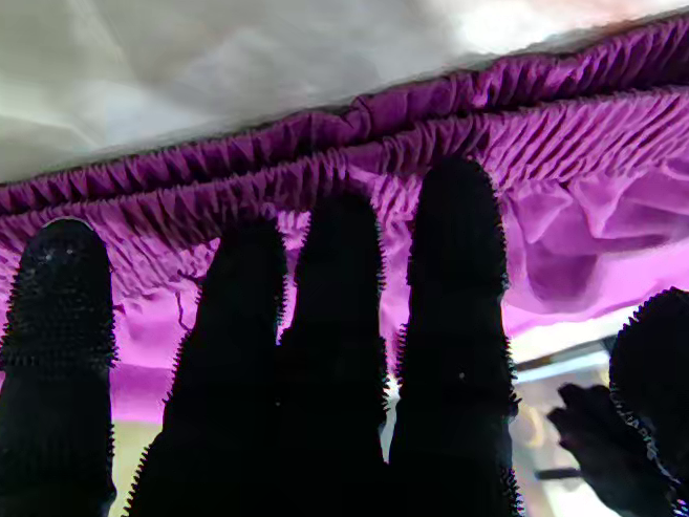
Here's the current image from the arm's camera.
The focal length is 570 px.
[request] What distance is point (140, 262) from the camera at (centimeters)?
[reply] 13.3 cm
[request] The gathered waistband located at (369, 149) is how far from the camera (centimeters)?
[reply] 11.7 cm
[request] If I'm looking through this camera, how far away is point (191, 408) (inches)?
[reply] 3.7 in
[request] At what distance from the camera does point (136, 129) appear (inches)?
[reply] 4.2 in
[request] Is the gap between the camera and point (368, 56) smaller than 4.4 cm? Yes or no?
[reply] No
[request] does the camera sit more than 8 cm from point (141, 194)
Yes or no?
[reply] Yes
